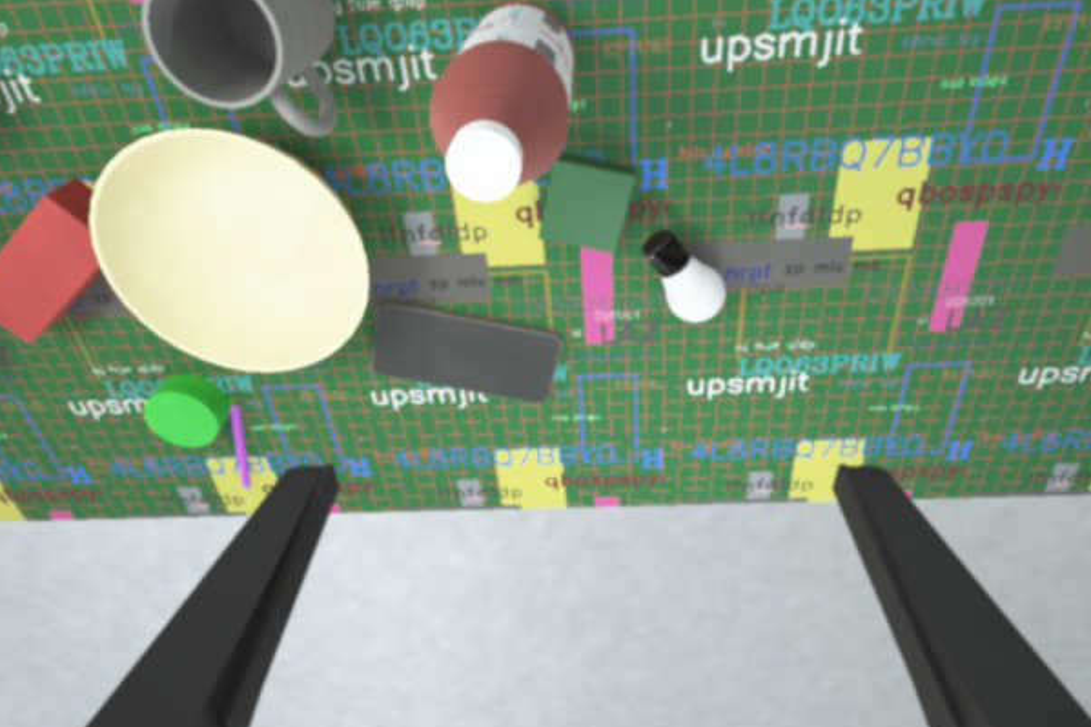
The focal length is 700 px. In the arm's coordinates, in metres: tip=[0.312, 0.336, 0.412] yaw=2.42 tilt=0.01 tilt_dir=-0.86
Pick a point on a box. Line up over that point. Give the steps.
Box: at (587, 203)
Spot straight below the gripper: (585, 9)
Error right in the picture ≈ 0.002 m
Error up in the picture ≈ -0.122 m
Picture right, in the arm's axes = (cos(yaw), sin(yaw)) = (cos(2.42), sin(2.42)) = (-0.751, 0.661)
Picture up, in the arm's axes = (-sin(yaw), cos(yaw)) = (-0.661, -0.751)
Move = error right × picture right + error up × picture up = 0.002 × (-0.751, 0.661) + (-0.122) × (-0.661, -0.751) = (0.079, 0.093) m
Goal = tip + move = (0.312, 0.336) + (0.079, 0.093) = (0.391, 0.429) m
Length of the move = √(0.079² + 0.093²) = 0.122 m
Lined up already (within 0.02 m)? 0.122 ≥ 0.02, so no
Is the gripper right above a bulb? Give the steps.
Bulb: at (683, 277)
Spot straight below the gripper: (585, 9)
Error right in the picture ≈ 0.071 m
Error up in the picture ≈ -0.173 m
Picture right, in the arm's axes = (cos(yaw), sin(yaw)) = (cos(2.42), sin(2.42)) = (-0.751, 0.661)
Picture up, in the arm's axes = (-sin(yaw), cos(yaw)) = (-0.661, -0.751)
Move = error right × picture right + error up × picture up = 0.071 × (-0.751, 0.661) + (-0.173) × (-0.661, -0.751) = (0.061, 0.177) m
Goal = tip + move = (0.312, 0.336) + (0.061, 0.177) = (0.373, 0.513) m
Length of the move = √(0.061² + 0.177²) = 0.187 m
Lined up (within 0.02 m)? 0.187 ≥ 0.02, so no
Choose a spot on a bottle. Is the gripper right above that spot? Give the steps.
Bottle: at (505, 101)
Spot straight below the gripper: (585, 9)
Error right in the picture ≈ -0.034 m
Error up in the picture ≈ -0.011 m
Picture right, in the arm's axes = (cos(yaw), sin(yaw)) = (cos(2.42), sin(2.42)) = (-0.751, 0.661)
Picture up, in the arm's axes = (-sin(yaw), cos(yaw)) = (-0.661, -0.751)
Move = error right × picture right + error up × picture up = -0.034 × (-0.751, 0.661) + (-0.011) × (-0.661, -0.751) = (0.033, -0.014) m
Goal = tip + move = (0.312, 0.336) + (0.033, -0.014) = (0.345, 0.322) m
Length of the move = √(0.033² + (-0.014)²) = 0.036 m
Lined up (within 0.02 m)? 0.036 ≥ 0.02, so no
